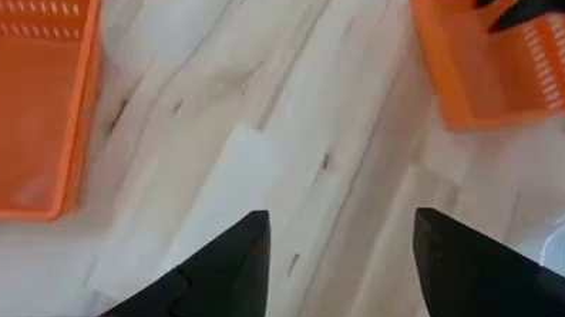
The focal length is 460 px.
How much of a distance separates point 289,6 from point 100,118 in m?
0.178

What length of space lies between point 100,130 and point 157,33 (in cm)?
9.0

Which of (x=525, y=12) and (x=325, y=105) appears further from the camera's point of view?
(x=325, y=105)

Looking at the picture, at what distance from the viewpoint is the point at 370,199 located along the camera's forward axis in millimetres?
348

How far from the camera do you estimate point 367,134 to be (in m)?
0.363

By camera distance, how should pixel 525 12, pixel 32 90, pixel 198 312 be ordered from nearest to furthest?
1. pixel 198 312
2. pixel 525 12
3. pixel 32 90

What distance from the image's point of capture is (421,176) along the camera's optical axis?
1.171ft

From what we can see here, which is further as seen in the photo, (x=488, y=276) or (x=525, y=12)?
(x=525, y=12)

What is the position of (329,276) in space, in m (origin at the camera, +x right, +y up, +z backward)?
(0.034, -0.085, -0.331)

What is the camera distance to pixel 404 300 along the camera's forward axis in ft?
1.084

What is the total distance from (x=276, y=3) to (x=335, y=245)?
0.206 m

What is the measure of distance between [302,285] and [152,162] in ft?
0.460

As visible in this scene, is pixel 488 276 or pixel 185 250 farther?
pixel 185 250

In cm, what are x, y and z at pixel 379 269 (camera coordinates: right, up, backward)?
(7.1, -8.1, -33.5)

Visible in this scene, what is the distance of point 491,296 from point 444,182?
0.990 feet

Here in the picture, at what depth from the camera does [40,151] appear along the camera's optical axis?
33.4cm

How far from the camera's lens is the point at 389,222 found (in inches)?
13.57

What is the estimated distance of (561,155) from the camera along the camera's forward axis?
37.2 centimetres

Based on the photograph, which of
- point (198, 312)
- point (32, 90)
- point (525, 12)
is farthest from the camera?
point (32, 90)

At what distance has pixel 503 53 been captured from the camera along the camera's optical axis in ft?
1.273

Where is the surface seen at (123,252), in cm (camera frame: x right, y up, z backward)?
(-11.0, -6.5, -32.4)

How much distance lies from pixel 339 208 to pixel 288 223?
0.040m

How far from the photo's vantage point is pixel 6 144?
33.4 cm
